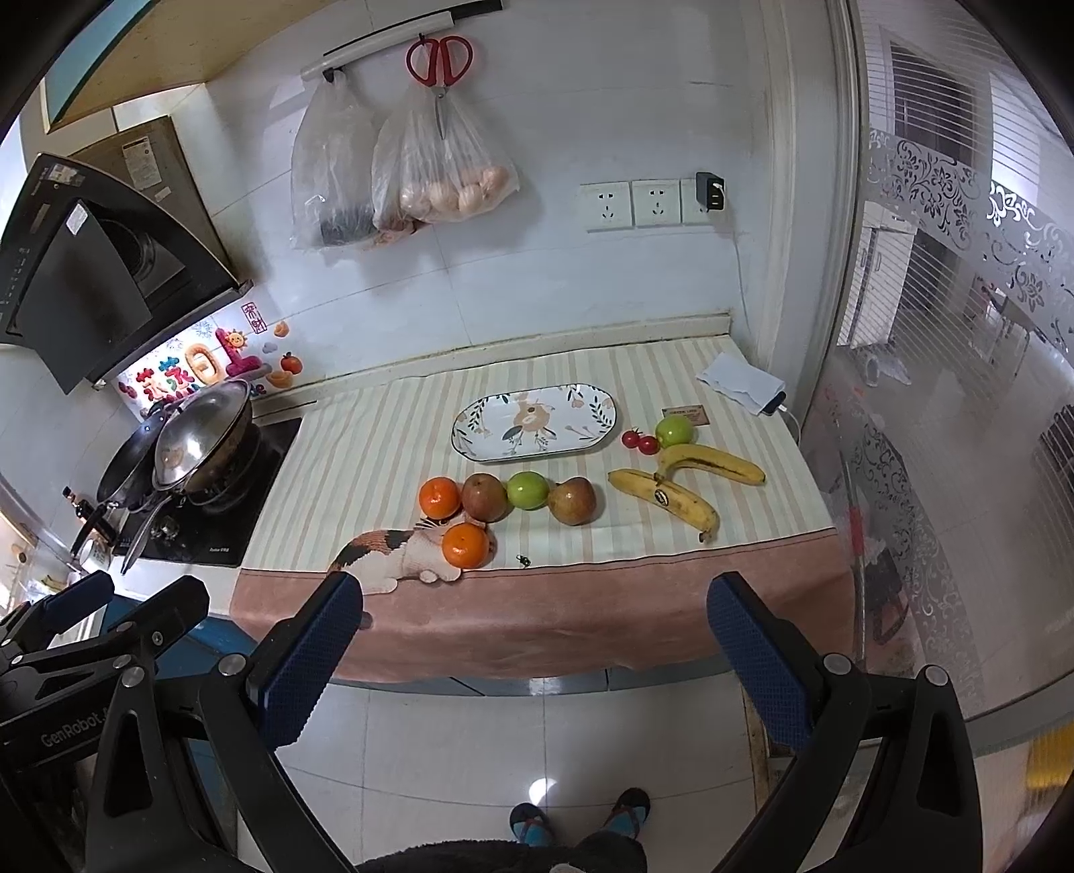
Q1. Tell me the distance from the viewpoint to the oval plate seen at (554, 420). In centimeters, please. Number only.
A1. 71.0

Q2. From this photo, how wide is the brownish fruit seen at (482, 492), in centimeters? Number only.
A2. 6.4

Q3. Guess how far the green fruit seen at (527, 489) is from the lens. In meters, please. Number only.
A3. 0.574

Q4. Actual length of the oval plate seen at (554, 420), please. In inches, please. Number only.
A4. 11.1

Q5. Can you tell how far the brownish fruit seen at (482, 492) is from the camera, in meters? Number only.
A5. 0.568

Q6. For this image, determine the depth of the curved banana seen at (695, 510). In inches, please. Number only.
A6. 20.3

